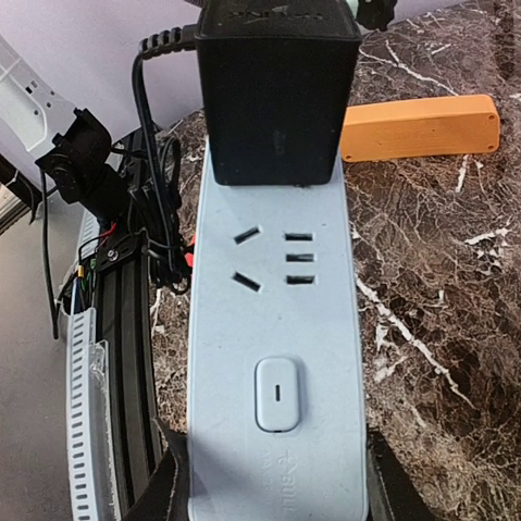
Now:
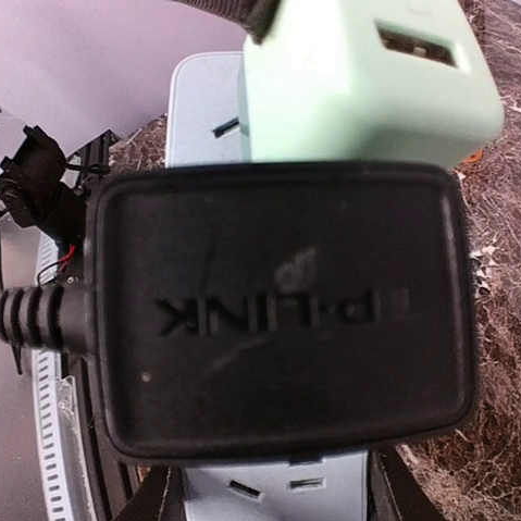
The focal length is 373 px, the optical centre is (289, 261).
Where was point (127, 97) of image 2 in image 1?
[170, 90]
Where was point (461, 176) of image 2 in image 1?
[479, 165]
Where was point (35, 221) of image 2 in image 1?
[81, 196]
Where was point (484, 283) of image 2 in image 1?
[496, 261]
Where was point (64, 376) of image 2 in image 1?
[98, 341]
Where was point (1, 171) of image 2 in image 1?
[53, 146]
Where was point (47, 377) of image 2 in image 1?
[81, 342]
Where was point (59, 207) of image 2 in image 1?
[103, 187]
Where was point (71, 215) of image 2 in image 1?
[114, 195]
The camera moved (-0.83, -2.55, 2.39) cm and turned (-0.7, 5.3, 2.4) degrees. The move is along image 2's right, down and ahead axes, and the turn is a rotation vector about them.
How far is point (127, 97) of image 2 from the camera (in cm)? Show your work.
Same point in image 1: (170, 90)
Lens distortion: too large to triangulate
Depth by eye ~ 52.0 cm
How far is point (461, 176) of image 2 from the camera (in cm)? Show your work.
Same point in image 1: (479, 165)
Lens distortion: too large to triangulate
Depth by eye ~ 30.4 cm
